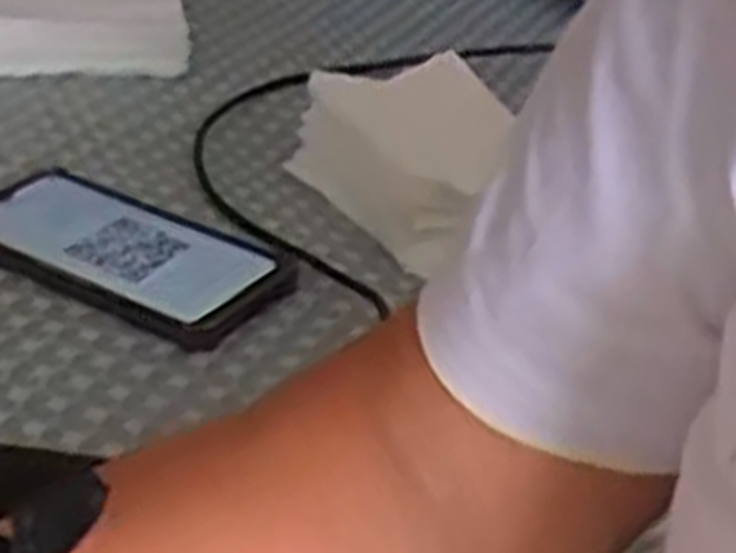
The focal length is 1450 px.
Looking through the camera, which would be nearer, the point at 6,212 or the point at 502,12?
the point at 6,212

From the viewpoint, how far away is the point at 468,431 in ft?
1.09

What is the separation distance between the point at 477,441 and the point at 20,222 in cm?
41.7

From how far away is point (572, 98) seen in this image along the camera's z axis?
301 millimetres

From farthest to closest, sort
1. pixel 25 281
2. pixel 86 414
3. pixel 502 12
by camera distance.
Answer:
pixel 502 12, pixel 25 281, pixel 86 414

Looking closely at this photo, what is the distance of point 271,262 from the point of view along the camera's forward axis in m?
0.68

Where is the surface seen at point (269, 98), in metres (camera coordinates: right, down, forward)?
(-0.060, -0.108, 0.883)

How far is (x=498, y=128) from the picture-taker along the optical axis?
0.86 m

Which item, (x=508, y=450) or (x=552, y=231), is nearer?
(x=552, y=231)

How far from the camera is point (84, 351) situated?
62.5cm

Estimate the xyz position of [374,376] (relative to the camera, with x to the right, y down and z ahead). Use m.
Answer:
(0.002, 0.024, 0.348)

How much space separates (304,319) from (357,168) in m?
0.19

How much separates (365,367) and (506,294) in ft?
0.18

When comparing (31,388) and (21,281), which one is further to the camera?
(21,281)

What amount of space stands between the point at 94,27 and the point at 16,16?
4.8 cm

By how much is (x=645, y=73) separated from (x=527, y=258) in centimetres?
4.7

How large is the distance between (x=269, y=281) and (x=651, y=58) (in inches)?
15.79

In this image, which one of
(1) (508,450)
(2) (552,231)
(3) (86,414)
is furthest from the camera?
(3) (86,414)

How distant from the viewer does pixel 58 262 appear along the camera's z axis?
67.8cm

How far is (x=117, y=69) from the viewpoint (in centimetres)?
87.7

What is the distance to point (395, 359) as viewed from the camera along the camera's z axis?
35.1 cm

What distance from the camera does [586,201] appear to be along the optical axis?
0.29 metres

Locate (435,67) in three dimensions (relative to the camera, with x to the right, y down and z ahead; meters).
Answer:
(0.038, -0.117, 0.824)
